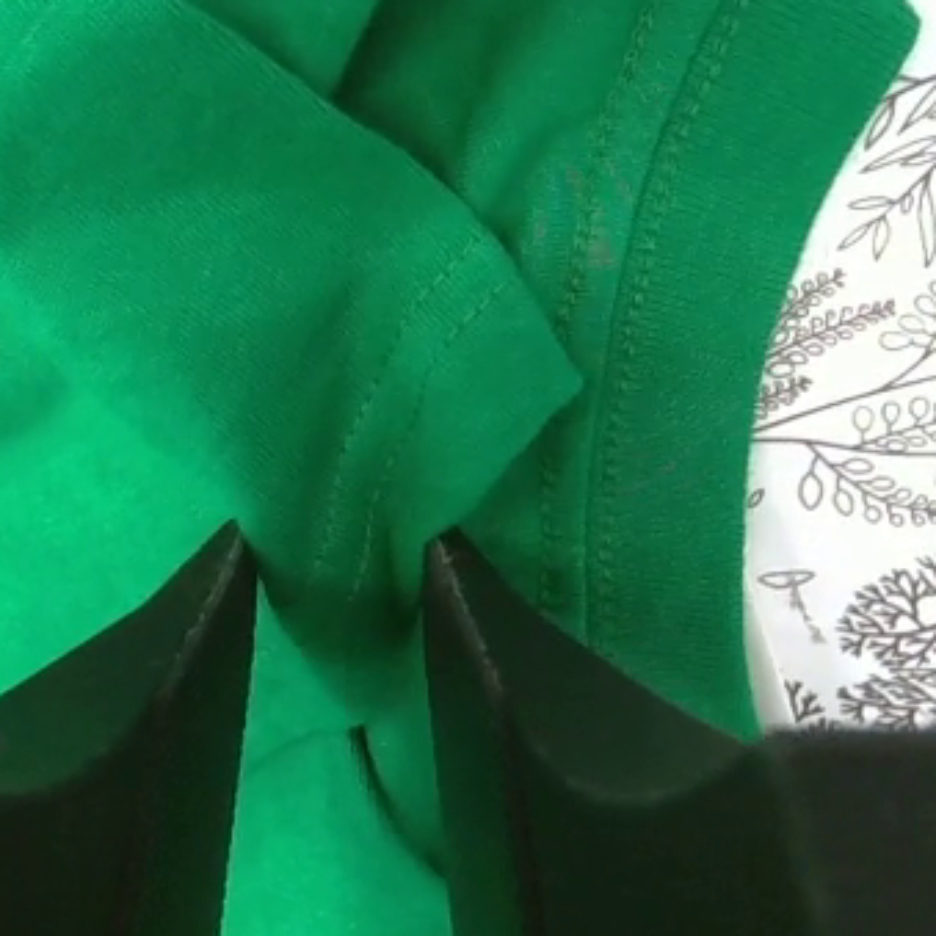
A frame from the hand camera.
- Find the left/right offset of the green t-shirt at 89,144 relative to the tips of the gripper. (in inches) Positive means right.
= -1
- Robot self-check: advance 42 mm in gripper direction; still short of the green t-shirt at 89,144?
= no
